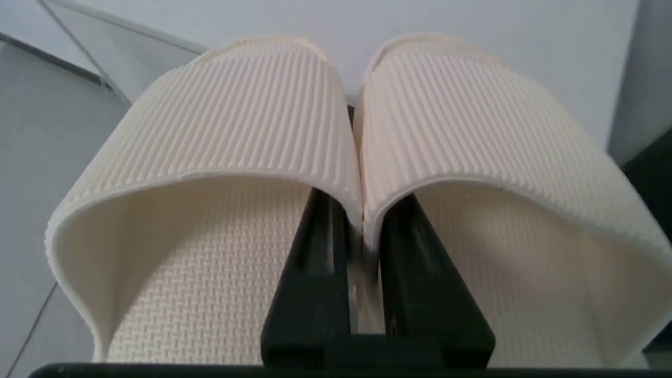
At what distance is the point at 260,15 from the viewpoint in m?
0.368

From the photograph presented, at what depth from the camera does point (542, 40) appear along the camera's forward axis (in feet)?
1.140

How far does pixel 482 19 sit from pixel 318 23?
0.167m

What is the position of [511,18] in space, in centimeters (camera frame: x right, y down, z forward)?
(18.1, -17.3, 34.4)

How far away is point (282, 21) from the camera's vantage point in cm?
36.4

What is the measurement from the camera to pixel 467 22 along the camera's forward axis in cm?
34.5

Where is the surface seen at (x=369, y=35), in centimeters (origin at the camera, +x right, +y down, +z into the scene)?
(3.7, -15.8, 35.1)

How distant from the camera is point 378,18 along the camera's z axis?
350 millimetres

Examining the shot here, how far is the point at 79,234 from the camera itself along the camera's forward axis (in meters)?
0.169

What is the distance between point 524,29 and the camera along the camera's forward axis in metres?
0.346

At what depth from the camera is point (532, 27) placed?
0.345m
